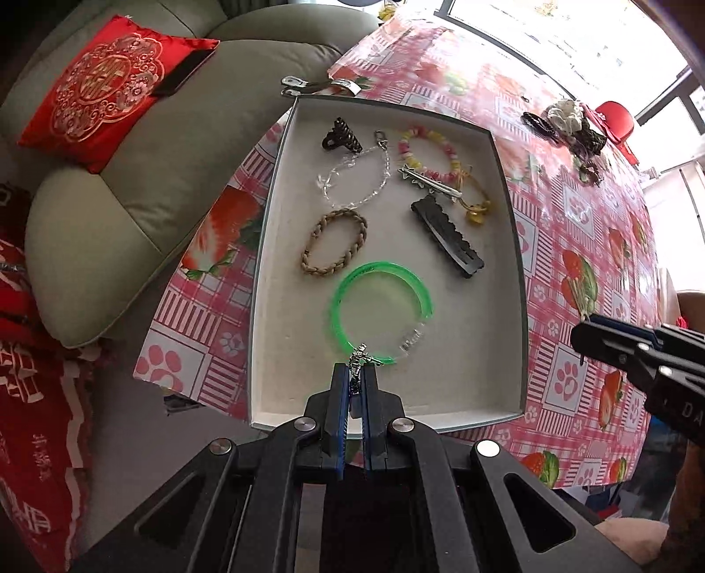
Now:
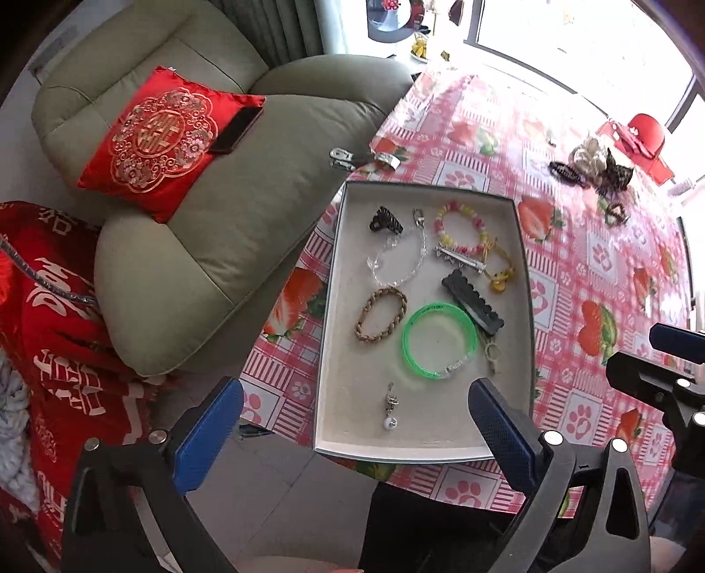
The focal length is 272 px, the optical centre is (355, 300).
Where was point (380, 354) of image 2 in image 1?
[332, 292]
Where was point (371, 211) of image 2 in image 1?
[325, 128]
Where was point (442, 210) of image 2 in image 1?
[408, 134]
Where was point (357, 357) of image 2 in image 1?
[303, 294]
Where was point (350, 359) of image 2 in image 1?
[294, 296]
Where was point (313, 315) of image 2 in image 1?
[247, 246]
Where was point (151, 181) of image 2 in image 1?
[88, 129]
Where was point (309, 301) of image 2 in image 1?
[242, 228]
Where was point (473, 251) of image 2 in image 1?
[445, 178]
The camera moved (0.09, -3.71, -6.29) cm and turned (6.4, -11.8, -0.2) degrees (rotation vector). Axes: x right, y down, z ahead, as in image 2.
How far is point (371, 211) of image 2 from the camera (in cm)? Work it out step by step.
Same point in image 1: (325, 128)
Lens distortion: too large to triangulate
Estimated depth ~ 31.8 cm
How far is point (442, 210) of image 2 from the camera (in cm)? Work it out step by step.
Same point in image 1: (408, 134)
Lens distortion: too large to triangulate
Estimated depth ~ 30.6 cm
